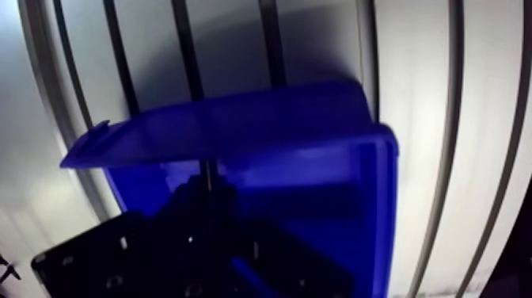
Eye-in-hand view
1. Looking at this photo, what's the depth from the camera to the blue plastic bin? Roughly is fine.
177 millimetres.
